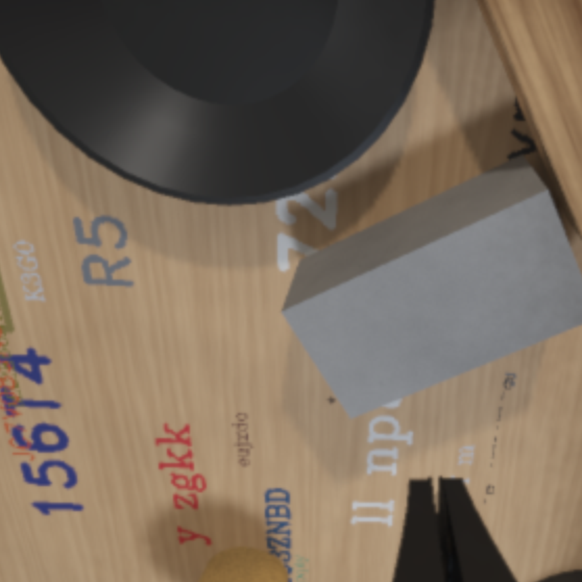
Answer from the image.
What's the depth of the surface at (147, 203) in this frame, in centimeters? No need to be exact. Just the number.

27

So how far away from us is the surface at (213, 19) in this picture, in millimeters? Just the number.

229

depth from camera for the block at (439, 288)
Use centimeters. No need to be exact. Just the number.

21

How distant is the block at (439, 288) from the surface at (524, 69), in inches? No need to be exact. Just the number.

3

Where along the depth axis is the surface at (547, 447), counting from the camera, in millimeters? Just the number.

290

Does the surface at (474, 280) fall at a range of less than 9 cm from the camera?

No

